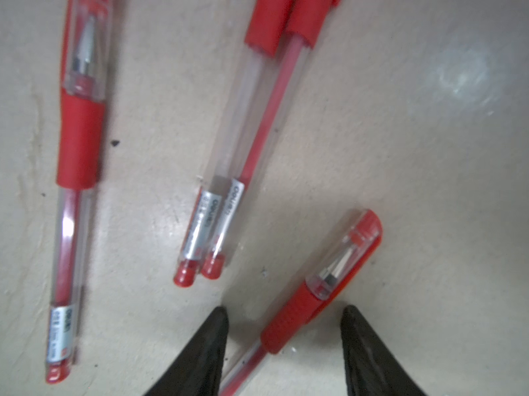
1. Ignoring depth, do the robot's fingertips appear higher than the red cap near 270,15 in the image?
No.
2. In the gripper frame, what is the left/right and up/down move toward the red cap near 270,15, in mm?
The in-plane displacement from the gripper axis to the red cap near 270,15 amounts to 3 millimeters to the left and 102 millimeters up.
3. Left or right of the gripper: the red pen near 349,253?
Right, that's it.
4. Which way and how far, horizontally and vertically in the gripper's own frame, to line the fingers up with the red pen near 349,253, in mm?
Go 26 millimeters to the right and 30 millimeters up.
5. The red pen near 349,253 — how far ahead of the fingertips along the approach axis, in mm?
Roughly 6 millimeters ahead of the tips.
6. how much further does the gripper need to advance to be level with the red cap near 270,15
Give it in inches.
The red cap near 270,15: 0.8 inches.
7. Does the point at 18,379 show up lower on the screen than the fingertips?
Yes.
